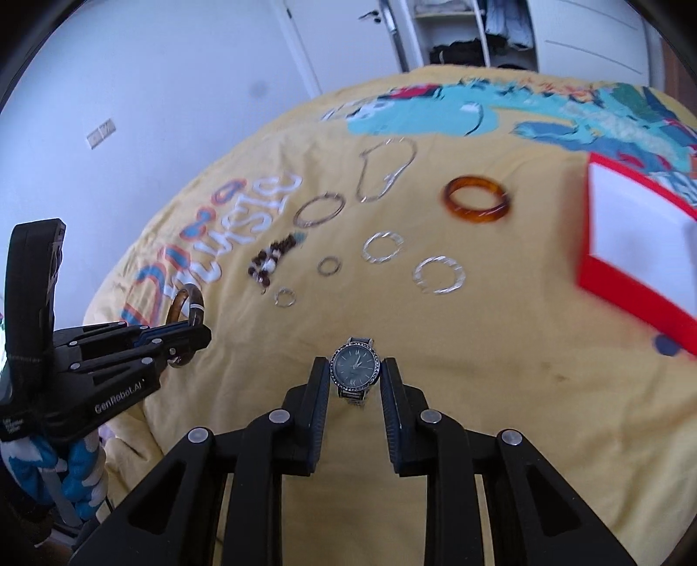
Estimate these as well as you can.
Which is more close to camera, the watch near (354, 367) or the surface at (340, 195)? The nearer one is the watch near (354, 367).
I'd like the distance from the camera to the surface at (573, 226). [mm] Maybe 195 mm.
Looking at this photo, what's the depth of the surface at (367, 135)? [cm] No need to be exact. That's 44 cm.
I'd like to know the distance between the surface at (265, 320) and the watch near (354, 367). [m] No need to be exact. Close to 0.14 m.
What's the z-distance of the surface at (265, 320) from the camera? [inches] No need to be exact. Roughly 9 in.
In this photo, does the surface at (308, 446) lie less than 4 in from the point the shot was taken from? yes
